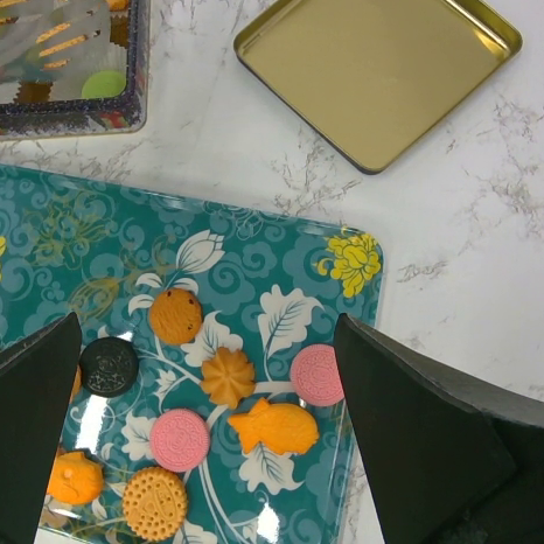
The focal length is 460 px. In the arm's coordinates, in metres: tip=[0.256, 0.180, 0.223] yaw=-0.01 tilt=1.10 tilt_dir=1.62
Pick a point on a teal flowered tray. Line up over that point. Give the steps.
Teal flowered tray: at (23, 246)
Going straight down, the gripper lands at: (241, 352)
Offset right in the image ≈ -0.182 m
Offset up in the image ≈ 0.091 m
Image right, in the arm's axes = (cos(yaw), sin(yaw)) = (cos(-0.01), sin(-0.01)) = (1.000, -0.010)
Image up, in the arm's axes = (-sin(yaw), cos(yaw)) = (0.010, 1.000)
Move = offset right × image right + offset up × image up = -0.182 × (1.000, -0.010) + 0.091 × (0.010, 1.000) = (-0.181, 0.093) m
Goal = tip + move = (0.256, 0.180) + (-0.181, 0.093) = (0.075, 0.273) m
Length of the move = √((-0.181)² + 0.093²) = 0.203 m
Lined up before the move (within 0.02 m)? 0.203 ≥ 0.02, so no
